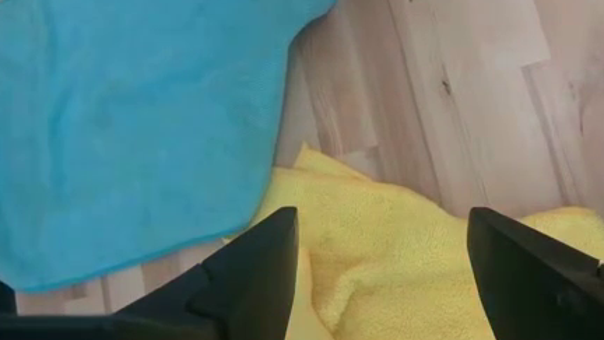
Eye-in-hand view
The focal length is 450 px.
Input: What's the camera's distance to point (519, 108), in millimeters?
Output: It's roughly 299 millimeters from the lens.
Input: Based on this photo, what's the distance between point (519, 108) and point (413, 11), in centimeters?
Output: ~10.5 centimeters
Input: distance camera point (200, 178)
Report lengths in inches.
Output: I'd estimate 14.9 inches.
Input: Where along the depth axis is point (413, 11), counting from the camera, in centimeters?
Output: The camera is 32.7 centimeters from point (413, 11).
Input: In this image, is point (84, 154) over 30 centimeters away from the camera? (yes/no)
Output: Yes.
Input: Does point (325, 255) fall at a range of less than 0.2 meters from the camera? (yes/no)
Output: No.
